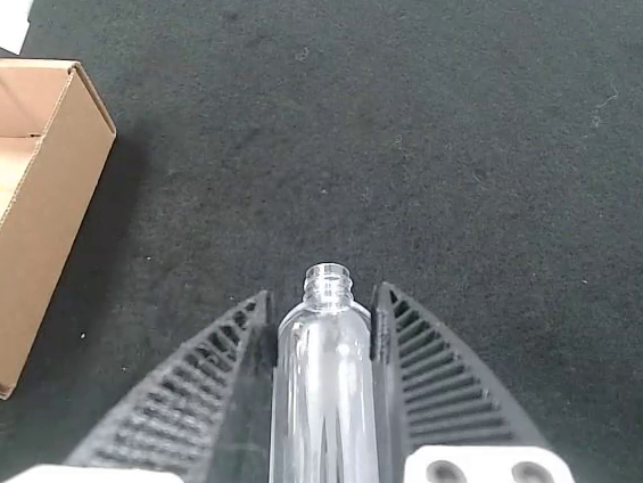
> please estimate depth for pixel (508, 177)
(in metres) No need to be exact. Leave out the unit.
0.26
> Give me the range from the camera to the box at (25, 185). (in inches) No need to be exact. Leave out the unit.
9
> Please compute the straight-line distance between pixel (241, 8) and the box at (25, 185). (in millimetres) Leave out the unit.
204
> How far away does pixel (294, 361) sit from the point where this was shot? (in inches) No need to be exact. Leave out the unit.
5
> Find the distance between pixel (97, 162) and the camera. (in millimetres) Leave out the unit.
284
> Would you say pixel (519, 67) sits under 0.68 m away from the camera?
yes
